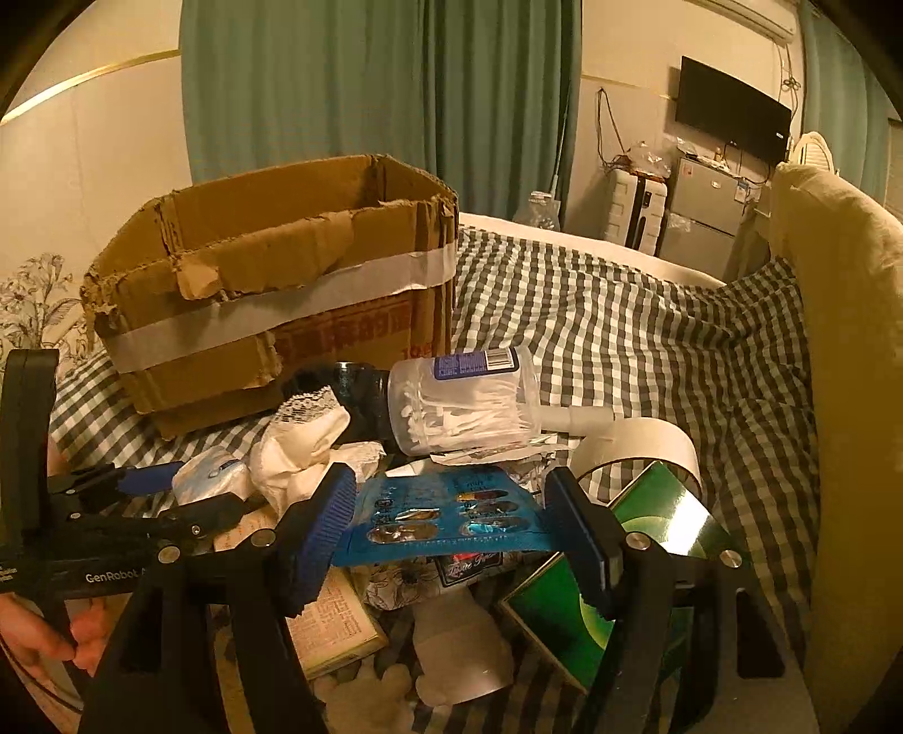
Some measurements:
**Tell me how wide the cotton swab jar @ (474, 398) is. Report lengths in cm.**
The true width of the cotton swab jar @ (474, 398) is 5.5 centimetres.

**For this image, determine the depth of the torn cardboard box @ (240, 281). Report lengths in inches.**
The camera is separated from the torn cardboard box @ (240, 281) by 6.4 inches.

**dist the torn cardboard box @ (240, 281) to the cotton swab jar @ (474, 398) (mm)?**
Straight-line distance, the torn cardboard box @ (240, 281) to the cotton swab jar @ (474, 398): 149 millimetres.

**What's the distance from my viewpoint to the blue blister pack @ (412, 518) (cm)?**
Relative to the camera, the blue blister pack @ (412, 518) sits at a depth of 10.3 centimetres.

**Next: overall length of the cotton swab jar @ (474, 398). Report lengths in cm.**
The longest visible dimension of the cotton swab jar @ (474, 398) is 8.8 centimetres.

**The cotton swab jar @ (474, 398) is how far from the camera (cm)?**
The z-distance from the camera to the cotton swab jar @ (474, 398) is 19.4 centimetres.

